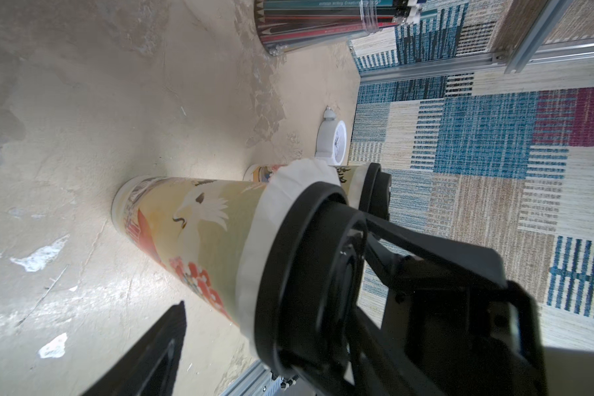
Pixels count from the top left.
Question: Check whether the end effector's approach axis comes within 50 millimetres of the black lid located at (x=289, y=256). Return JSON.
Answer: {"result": true}

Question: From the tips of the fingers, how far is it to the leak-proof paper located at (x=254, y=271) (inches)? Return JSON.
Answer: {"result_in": 0.9}

